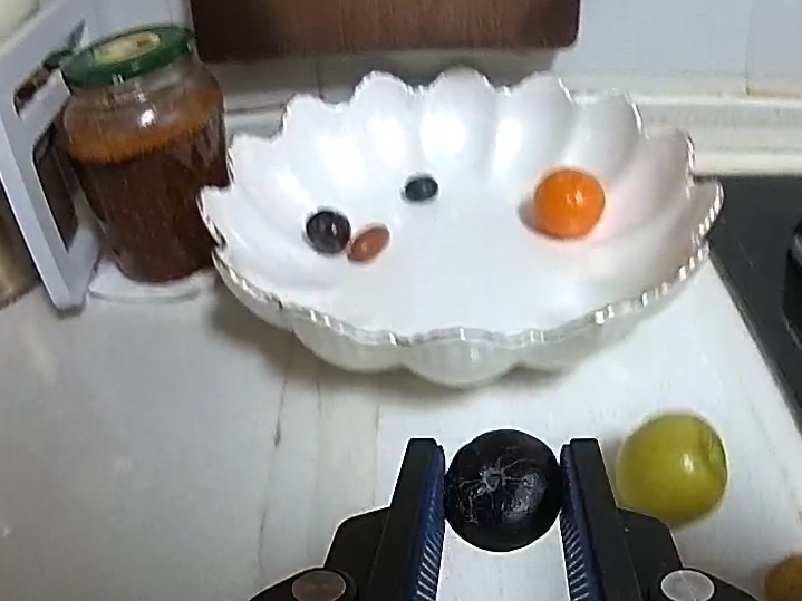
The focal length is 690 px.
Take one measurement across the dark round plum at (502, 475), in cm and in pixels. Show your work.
Actual size ≈ 2.3 cm
Edges: (502, 429), (502, 551)
Size in pixels = 551 - 429 = 122 px
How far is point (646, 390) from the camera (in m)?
0.34
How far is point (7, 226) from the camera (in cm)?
35.7
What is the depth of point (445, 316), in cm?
37.0
